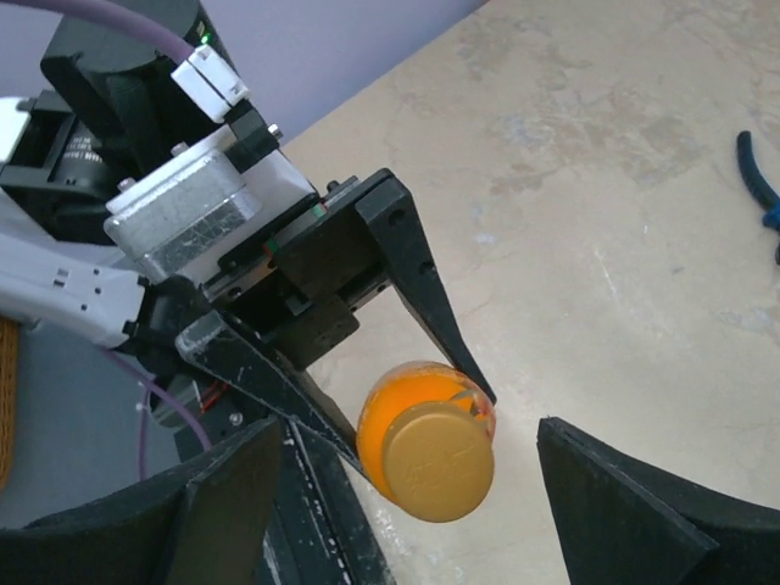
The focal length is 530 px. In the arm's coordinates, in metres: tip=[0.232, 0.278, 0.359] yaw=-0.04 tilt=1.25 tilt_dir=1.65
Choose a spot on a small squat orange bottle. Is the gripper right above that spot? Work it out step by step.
Small squat orange bottle: at (428, 413)
Going straight down, the gripper lands at: (452, 461)
Error right in the picture: about -0.006 m
Error up in the picture: about 0.015 m
Picture right, in the arm's axes = (cos(yaw), sin(yaw)) = (cos(-0.04), sin(-0.04)) = (0.999, -0.040)
Picture up, in the arm's axes = (-sin(yaw), cos(yaw)) = (0.040, 0.999)
Move = error right * picture right + error up * picture up = -0.006 * (0.999, -0.040) + 0.015 * (0.040, 0.999) = (-0.005, 0.015) m
Target = tip + move = (0.232, 0.278) + (-0.005, 0.015) = (0.227, 0.293) m
Length of the move = sqrt((-0.005)^2 + 0.015^2) = 0.016 m
Lined up (within 0.02 m)? 0.016 < 0.02, so yes
